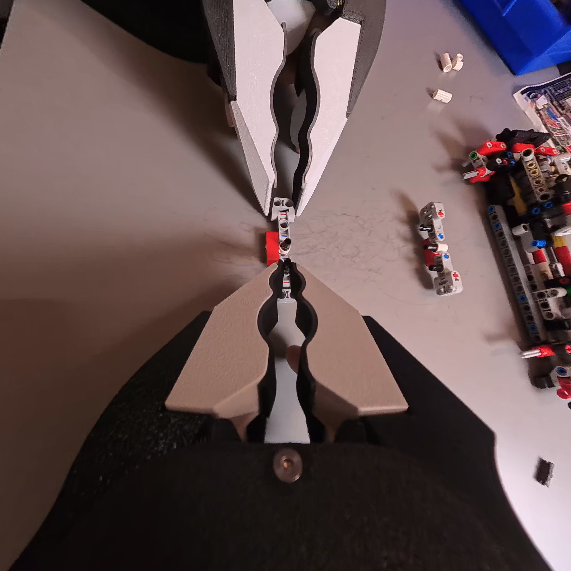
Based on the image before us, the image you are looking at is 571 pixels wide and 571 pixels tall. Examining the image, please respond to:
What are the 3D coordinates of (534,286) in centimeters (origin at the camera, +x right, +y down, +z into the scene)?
(20.9, 0.1, 20.6)

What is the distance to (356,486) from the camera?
0.05 m

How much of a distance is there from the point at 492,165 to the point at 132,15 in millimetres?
299

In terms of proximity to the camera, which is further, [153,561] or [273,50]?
[273,50]

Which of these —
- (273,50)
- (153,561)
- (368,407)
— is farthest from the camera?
(273,50)

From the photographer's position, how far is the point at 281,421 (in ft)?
0.47

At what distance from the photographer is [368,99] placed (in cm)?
23.1

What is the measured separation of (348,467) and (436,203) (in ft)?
0.65

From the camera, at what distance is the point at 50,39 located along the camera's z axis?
17.5 centimetres

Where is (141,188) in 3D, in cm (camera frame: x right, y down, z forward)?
(-9.2, -6.2, 16.2)

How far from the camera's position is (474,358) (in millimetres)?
184

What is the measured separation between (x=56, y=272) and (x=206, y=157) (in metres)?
0.12

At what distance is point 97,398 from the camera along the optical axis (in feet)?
0.42

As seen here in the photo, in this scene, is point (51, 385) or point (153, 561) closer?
point (153, 561)

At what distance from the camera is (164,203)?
163mm

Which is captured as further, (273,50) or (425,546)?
(273,50)

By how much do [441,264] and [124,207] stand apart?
21.8cm

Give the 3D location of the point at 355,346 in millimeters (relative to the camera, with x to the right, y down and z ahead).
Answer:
(23, 20, 81)

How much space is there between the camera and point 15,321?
129 mm

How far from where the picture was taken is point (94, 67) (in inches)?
6.96

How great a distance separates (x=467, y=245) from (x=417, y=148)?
0.323ft

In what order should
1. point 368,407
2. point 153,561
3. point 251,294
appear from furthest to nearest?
point 251,294 > point 368,407 > point 153,561

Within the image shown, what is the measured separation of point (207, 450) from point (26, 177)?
19.2 cm
